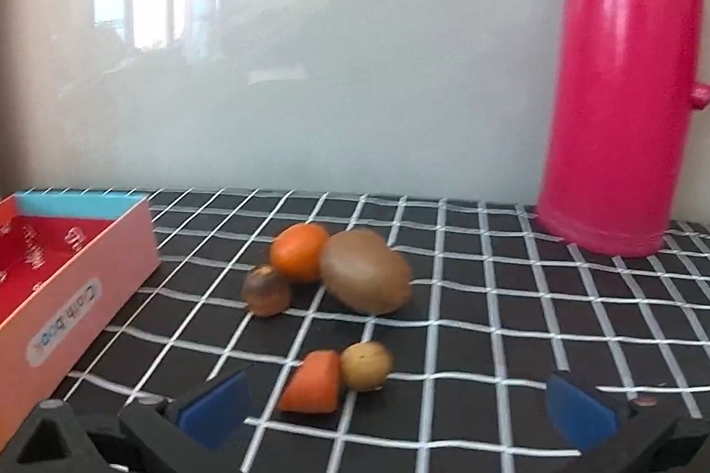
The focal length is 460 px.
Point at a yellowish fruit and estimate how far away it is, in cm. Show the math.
Location: (367, 366)
Opposite edges: (341, 372), (392, 359)
Apparent size = √((392 − 341)² + (372 − 359)²) = 53 px
Actual size ≈ 2.6 cm
Depth = focal length × actual size ÷ apparent size = 460 × 2.6 ÷ 53 = 22.6 cm
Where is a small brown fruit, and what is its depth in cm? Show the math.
Location: (267, 291)
Opposite edges: (258, 267), (274, 315)
Apparent size = √((274 − 258)² + (315 − 267)²) = 51 px
Actual size ≈ 3.2 cm
Depth = focal length × actual size ÷ apparent size = 460 × 3.2 ÷ 51 = 28.9 cm
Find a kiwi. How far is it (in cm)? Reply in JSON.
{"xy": [367, 272], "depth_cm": 26.9}
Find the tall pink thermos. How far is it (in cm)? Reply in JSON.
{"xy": [638, 69], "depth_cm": 30.7}
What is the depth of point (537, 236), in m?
0.400
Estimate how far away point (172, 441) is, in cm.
6.9
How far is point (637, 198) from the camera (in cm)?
35.3
